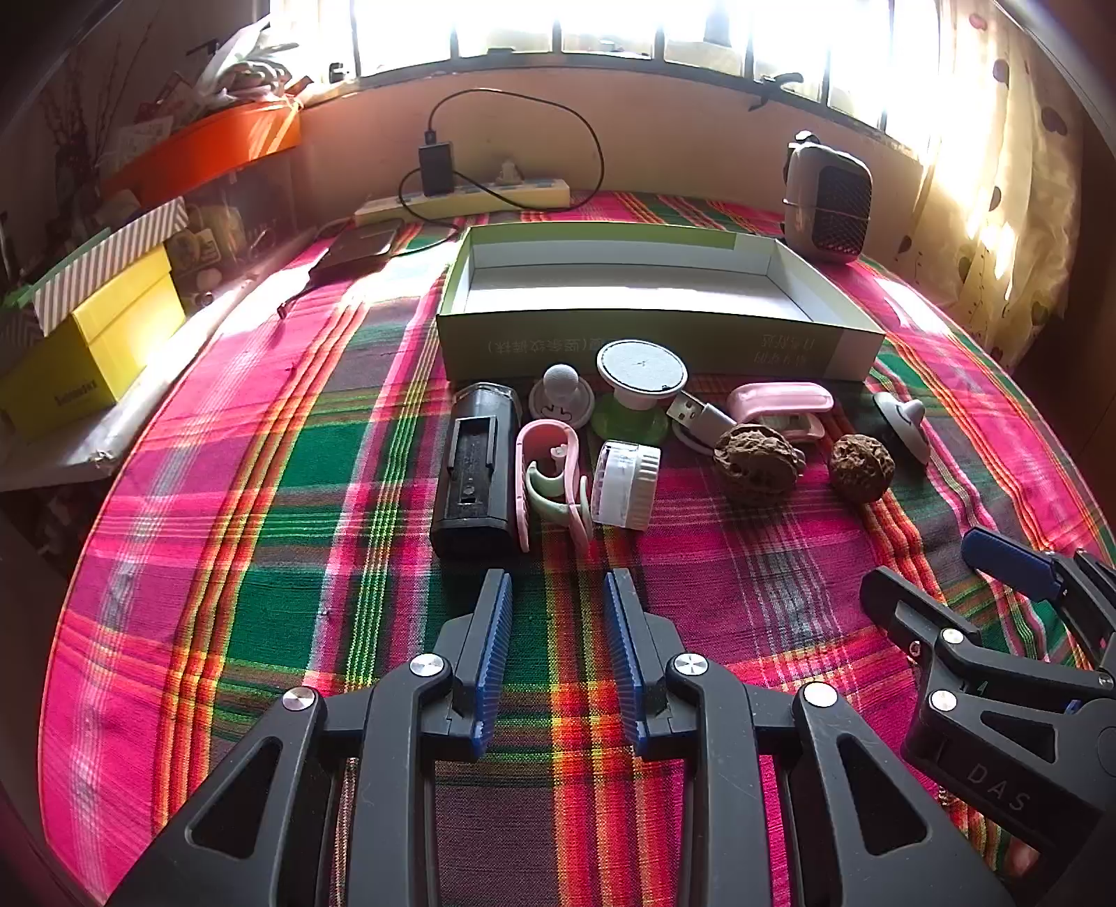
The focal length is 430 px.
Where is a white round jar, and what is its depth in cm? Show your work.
Location: (625, 485)
Endpoints: (617, 528), (630, 443)
Apparent size = √((630 − 617)² + (528 − 443)²) = 86 px
Actual size ≈ 2.6 cm
Distance = focal length × actual size / apparent size = 430 × 2.6 / 86 = 13.0 cm
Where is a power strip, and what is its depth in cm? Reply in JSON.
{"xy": [461, 199], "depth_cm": 41.3}
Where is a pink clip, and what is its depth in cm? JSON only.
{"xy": [552, 482], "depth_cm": 14.1}
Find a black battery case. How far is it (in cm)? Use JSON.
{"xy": [475, 468], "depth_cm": 13.7}
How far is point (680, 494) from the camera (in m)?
0.155
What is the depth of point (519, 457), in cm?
14.4
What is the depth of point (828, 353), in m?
0.197
